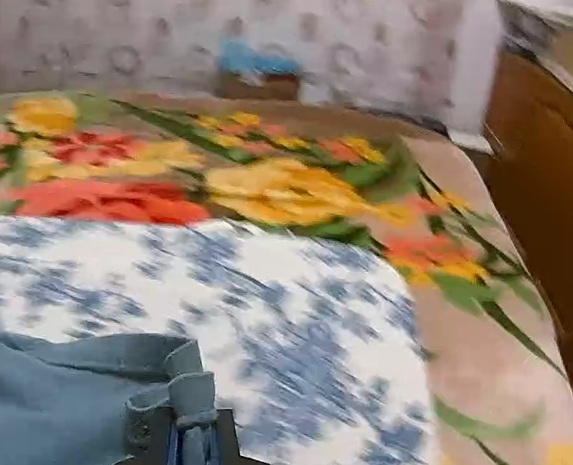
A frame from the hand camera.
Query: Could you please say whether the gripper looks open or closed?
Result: It appears closed on some fabric.
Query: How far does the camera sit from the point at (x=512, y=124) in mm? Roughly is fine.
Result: 1768 mm
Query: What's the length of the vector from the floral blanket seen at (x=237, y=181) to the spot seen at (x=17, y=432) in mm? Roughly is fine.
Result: 809 mm
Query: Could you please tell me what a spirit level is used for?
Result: A spirit level is used to check whether a surface is perfectly horizontal or vertical.
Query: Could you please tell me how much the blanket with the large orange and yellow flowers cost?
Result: I'm sorry, but the photo doesn't show what the blanket cost, so I can't tell.
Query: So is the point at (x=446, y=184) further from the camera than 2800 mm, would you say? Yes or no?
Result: no
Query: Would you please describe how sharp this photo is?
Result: The photo is rather blurry, with smeared details that suggest the camera was moving.
